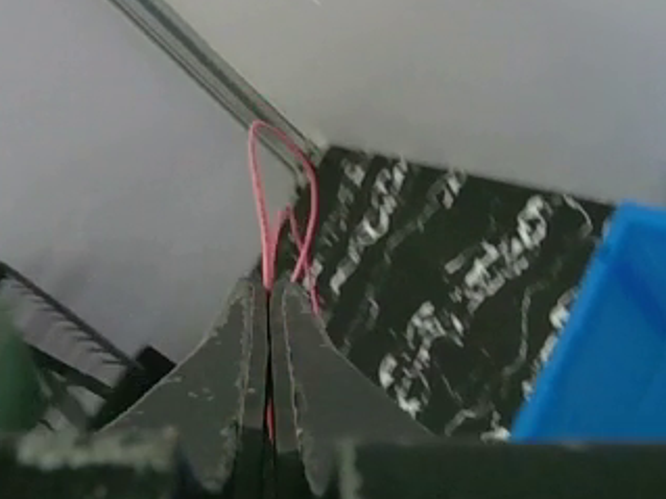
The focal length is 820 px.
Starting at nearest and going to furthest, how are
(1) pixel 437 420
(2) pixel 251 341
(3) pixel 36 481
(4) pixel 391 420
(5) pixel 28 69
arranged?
(3) pixel 36 481
(4) pixel 391 420
(2) pixel 251 341
(1) pixel 437 420
(5) pixel 28 69

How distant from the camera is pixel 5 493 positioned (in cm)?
3.3

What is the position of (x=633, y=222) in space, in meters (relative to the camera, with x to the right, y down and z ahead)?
(0.179, -0.017, 0.502)

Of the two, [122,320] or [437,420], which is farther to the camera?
[122,320]

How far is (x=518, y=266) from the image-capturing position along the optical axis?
2.194ft

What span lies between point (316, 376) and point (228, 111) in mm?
772

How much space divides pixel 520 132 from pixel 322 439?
563mm

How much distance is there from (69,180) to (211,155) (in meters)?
0.16

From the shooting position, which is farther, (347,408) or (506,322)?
(506,322)

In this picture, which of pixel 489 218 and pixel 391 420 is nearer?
pixel 391 420

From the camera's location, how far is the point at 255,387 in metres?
0.09

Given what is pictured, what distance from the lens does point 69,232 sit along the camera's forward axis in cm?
76.2

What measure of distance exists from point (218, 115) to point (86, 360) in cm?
27.9

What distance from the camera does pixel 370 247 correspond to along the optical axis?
76.9cm

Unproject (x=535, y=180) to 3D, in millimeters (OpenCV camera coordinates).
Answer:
(166, -58, 684)

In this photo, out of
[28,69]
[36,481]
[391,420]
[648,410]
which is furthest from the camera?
[28,69]

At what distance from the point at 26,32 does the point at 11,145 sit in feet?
0.33

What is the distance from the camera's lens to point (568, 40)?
1.551 feet

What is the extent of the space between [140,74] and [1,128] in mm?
145

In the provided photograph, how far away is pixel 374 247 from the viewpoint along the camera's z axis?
2.511 ft

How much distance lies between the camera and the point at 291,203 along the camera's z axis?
0.89 metres

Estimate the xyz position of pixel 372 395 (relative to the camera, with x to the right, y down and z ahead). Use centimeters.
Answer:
(0.4, 1.6, 9.3)

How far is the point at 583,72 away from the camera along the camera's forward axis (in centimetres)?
49.6
